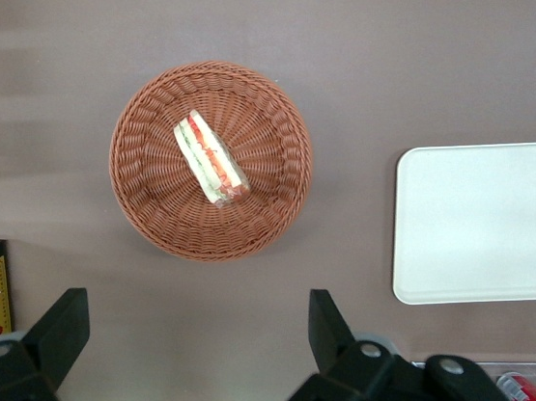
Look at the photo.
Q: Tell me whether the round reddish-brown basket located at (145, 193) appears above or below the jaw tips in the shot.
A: Above.
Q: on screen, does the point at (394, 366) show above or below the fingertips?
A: Below.
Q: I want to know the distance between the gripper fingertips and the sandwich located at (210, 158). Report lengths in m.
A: Roughly 0.338 metres.
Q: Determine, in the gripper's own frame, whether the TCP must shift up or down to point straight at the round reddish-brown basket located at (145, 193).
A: Down.
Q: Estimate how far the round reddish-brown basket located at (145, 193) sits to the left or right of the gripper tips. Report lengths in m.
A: Left by 0.117 metres.
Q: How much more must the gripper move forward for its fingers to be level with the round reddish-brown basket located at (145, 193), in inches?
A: Roughly 16.5 inches.
